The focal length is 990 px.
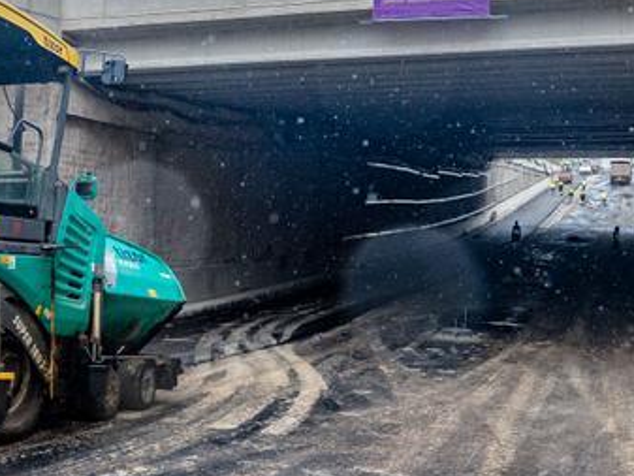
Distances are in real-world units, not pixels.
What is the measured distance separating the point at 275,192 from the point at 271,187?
28 cm

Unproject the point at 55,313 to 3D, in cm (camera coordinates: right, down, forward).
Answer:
(-195, 56, 718)

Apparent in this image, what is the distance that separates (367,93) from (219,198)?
13.0ft

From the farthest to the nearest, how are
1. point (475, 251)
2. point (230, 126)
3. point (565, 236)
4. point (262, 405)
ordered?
1. point (565, 236)
2. point (475, 251)
3. point (230, 126)
4. point (262, 405)

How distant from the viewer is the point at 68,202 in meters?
7.40

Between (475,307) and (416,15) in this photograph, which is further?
(475,307)

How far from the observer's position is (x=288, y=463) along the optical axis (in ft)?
22.2

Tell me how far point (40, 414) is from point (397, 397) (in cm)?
373

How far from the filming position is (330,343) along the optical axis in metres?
14.1

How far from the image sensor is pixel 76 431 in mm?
7367

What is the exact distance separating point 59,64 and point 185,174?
38.7ft

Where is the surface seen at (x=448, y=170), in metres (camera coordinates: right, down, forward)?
(5.59, -2.94, 44.50)

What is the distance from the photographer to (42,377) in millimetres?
7056

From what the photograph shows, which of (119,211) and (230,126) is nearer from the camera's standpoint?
(119,211)

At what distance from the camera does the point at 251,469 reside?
21.4ft

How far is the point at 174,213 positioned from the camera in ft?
62.2

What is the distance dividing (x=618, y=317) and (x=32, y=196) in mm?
13824

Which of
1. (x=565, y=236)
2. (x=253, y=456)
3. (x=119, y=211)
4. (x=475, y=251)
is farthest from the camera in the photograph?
(x=565, y=236)

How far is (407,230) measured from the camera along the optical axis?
1538 inches

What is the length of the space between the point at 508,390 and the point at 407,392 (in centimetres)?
112

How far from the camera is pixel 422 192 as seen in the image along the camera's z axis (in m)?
40.6

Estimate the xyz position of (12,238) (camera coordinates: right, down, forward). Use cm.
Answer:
(-212, 0, 667)
